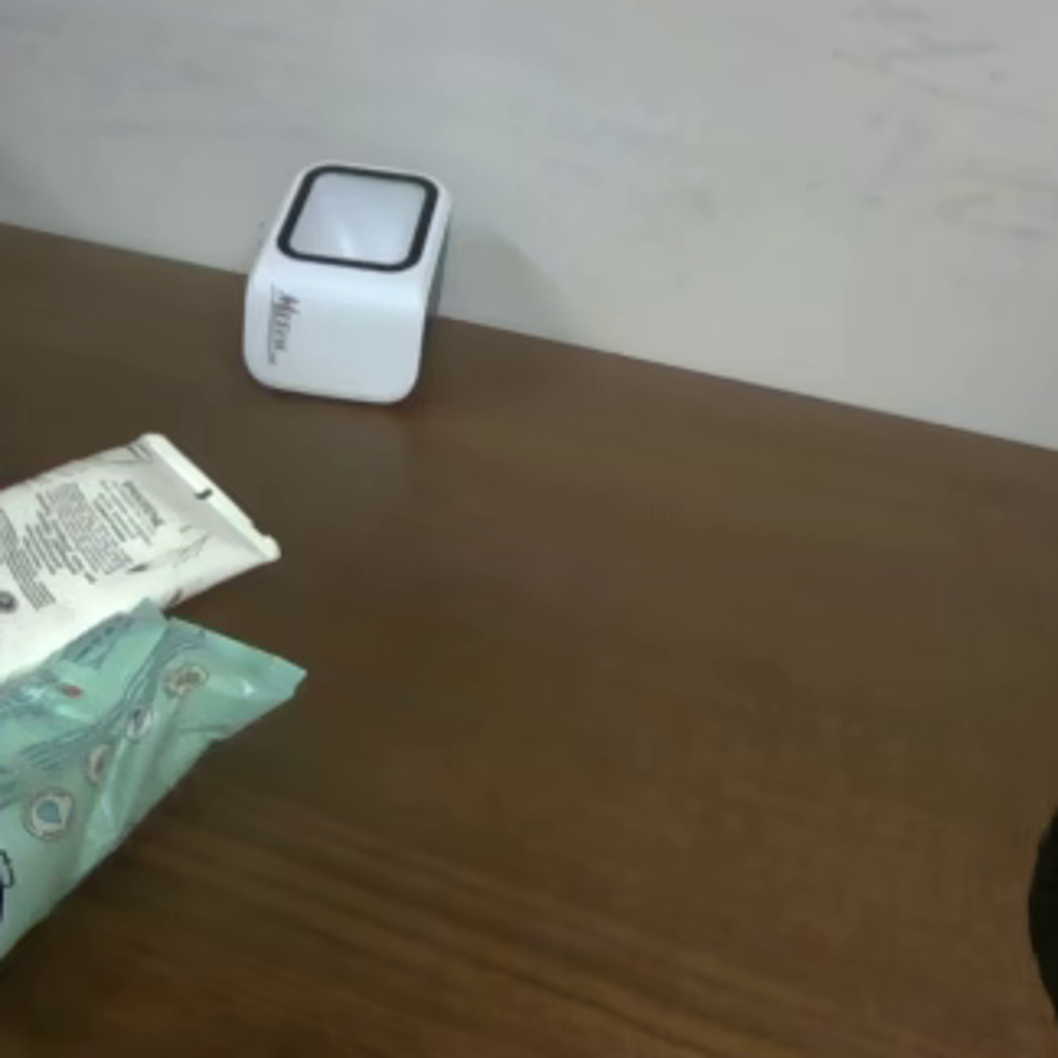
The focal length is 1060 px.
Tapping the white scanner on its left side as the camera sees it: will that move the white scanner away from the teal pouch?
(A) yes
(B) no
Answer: (A) yes
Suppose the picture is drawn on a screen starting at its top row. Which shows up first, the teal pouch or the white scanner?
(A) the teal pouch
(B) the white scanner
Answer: (B) the white scanner
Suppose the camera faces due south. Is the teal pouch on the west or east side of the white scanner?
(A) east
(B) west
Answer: (A) east
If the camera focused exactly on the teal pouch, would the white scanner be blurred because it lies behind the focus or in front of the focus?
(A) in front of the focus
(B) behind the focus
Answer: (B) behind the focus
